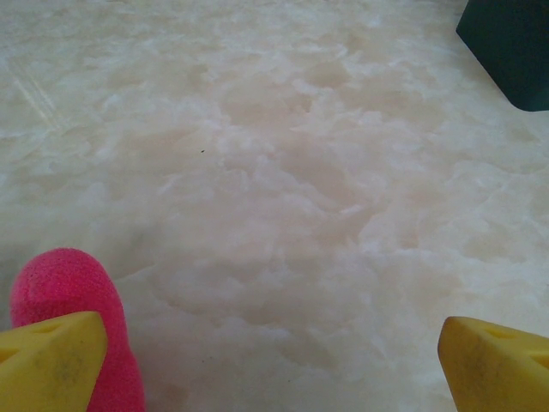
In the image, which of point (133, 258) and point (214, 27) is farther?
point (214, 27)

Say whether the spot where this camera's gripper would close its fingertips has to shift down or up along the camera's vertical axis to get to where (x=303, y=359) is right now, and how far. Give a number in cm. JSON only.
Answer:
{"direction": "down", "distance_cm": 3.7}

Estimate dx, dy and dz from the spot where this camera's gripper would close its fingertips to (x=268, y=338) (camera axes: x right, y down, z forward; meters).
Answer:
(-0.001, 0.030, 0.072)

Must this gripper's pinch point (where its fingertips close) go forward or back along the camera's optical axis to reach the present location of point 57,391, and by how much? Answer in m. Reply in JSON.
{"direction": "back", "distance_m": 0.018}

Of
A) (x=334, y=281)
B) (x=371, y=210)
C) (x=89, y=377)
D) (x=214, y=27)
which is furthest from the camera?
(x=214, y=27)

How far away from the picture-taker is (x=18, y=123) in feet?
0.85

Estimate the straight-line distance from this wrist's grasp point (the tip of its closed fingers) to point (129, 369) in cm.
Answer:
7.2

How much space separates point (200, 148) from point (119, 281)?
105 mm

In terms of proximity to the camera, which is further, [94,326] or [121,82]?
[121,82]

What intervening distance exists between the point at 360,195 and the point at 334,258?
1.90 inches

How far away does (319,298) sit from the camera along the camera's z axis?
6.96 inches

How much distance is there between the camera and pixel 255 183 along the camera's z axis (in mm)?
220

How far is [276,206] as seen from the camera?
210 millimetres

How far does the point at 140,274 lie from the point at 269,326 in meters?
0.08

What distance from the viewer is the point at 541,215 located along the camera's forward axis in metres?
0.20

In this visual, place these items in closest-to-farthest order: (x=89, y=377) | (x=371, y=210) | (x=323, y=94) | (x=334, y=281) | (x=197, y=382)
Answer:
(x=89, y=377)
(x=197, y=382)
(x=334, y=281)
(x=371, y=210)
(x=323, y=94)

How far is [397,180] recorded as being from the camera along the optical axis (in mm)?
218

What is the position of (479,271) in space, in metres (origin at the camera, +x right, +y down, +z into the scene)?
(0.115, 0.034, 0.182)

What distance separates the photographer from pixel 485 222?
199 millimetres

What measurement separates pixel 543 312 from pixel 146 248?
0.21m

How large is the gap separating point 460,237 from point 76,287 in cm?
19.4

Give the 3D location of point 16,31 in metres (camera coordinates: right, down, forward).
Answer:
(-0.255, -0.179, 0.337)

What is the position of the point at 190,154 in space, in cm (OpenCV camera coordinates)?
(-5.5, -3.8, 23.6)

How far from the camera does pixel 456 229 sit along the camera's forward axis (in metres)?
0.20

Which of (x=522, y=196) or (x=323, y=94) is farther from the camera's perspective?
(x=323, y=94)

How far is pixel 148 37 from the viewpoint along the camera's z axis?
1.060 ft

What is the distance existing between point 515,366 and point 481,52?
304 millimetres
